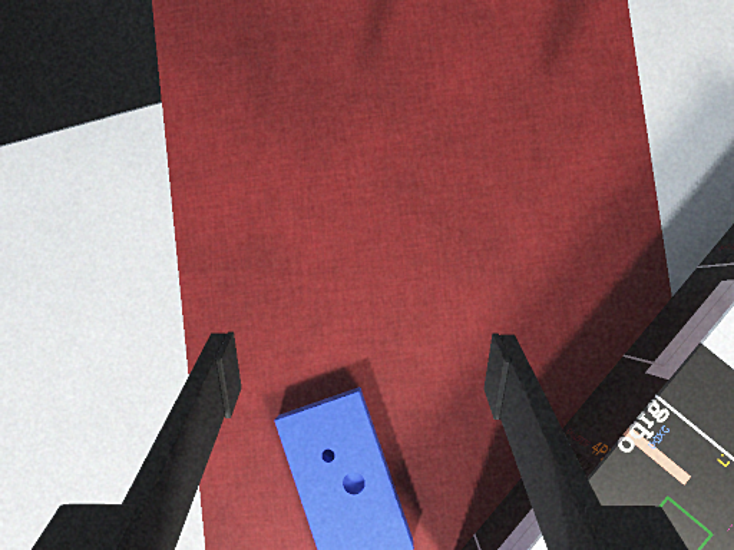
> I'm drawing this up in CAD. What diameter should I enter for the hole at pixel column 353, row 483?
1.1 cm
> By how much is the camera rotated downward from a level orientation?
86°
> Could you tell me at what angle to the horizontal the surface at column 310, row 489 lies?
0°
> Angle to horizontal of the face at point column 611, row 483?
0°
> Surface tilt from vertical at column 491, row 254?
90°
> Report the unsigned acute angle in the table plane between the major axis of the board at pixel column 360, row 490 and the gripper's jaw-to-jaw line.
70°
